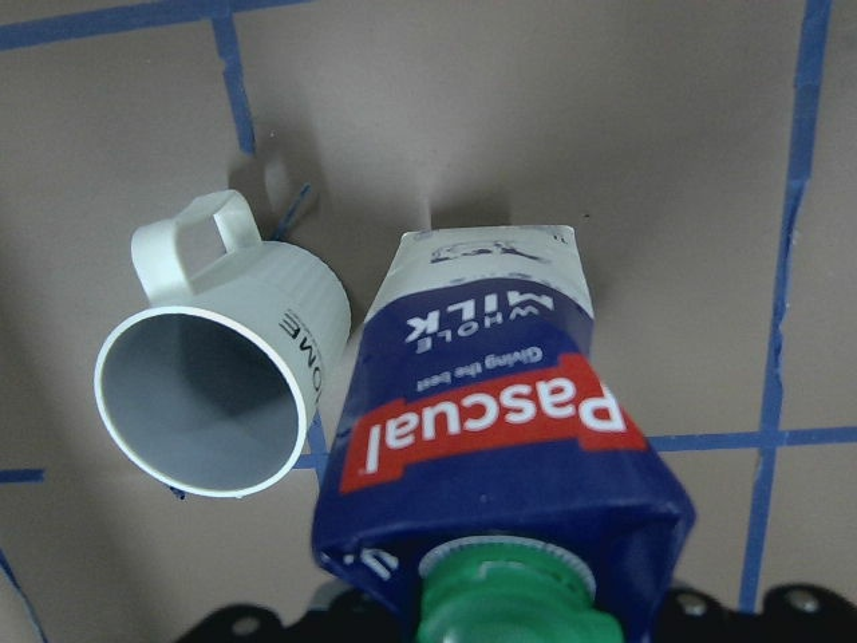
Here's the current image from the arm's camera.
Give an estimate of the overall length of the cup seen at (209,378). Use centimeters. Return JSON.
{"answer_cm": 11.8}
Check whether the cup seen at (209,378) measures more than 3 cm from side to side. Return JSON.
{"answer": true}
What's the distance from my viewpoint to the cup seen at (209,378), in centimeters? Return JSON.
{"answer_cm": 30.0}
